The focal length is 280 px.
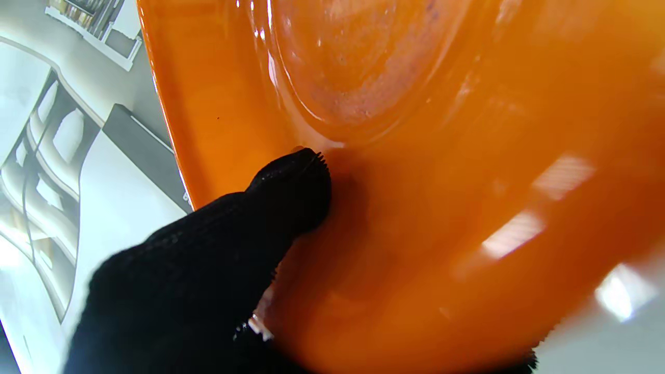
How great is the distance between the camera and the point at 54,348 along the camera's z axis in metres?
0.567

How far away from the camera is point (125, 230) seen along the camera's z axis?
0.417 metres

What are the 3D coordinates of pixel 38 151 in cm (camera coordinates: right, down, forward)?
(-55.4, -9.1, 54.1)

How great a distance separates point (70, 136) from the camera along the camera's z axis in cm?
48.7

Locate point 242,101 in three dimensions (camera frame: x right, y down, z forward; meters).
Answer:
(-0.041, -0.049, 0.143)

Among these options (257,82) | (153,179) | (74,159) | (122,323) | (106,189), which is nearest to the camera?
(122,323)

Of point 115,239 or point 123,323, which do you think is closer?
point 123,323

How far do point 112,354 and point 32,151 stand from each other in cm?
75.7

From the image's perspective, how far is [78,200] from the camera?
0.476 m

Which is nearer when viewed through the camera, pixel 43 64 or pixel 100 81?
pixel 100 81

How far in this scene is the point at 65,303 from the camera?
56.2cm

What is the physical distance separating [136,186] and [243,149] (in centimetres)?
34.3

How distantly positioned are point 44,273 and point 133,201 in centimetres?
43.6

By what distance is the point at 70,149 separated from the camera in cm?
48.1

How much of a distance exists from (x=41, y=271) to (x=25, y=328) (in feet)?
0.481

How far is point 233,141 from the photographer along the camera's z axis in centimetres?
14.1

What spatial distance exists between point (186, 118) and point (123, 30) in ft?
1.619

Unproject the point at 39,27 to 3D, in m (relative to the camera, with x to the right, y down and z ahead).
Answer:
(-0.630, -0.378, 0.613)

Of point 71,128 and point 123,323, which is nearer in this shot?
point 123,323

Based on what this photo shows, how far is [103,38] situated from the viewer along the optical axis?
19.61 inches

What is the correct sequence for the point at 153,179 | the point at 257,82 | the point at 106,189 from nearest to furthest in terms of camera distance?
the point at 257,82 → the point at 153,179 → the point at 106,189

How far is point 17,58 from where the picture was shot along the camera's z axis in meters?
0.625

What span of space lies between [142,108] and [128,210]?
151 mm
